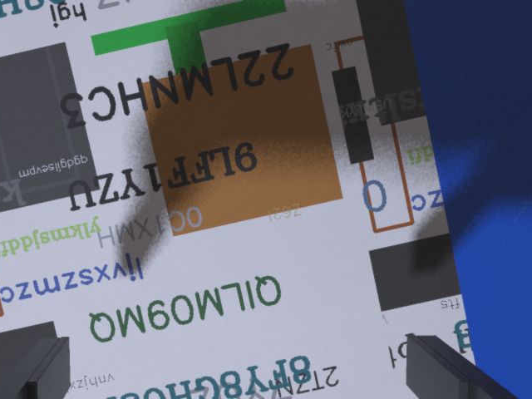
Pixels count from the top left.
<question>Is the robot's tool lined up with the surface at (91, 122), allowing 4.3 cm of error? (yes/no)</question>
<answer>No.</answer>
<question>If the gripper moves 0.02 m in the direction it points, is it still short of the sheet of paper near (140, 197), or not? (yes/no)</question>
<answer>Yes.</answer>
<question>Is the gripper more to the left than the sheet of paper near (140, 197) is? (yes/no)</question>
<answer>No.</answer>
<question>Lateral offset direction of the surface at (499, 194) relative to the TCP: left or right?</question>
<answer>Right.</answer>
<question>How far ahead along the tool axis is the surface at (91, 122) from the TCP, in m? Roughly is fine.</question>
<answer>About 0.05 m.</answer>
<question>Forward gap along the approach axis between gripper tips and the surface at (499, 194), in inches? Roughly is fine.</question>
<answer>About 2 in.</answer>
